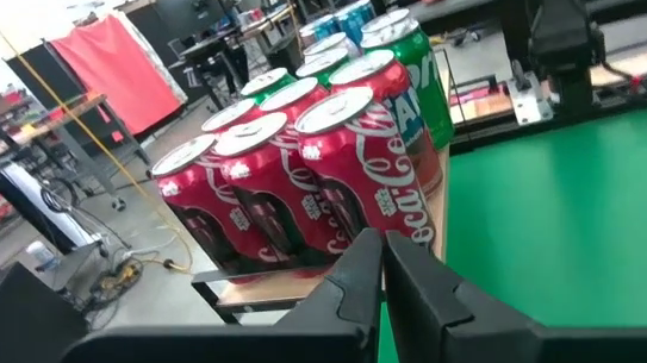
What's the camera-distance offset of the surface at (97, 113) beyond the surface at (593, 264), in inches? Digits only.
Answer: 144.9
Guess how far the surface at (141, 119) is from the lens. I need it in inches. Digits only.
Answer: 192.9
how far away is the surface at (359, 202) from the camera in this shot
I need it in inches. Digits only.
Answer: 9.4
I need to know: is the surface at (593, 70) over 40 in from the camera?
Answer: no
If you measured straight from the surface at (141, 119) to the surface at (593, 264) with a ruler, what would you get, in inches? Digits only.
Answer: 206.9
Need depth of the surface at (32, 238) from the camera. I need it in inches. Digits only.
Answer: 136.6
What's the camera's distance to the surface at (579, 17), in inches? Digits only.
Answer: 18.9
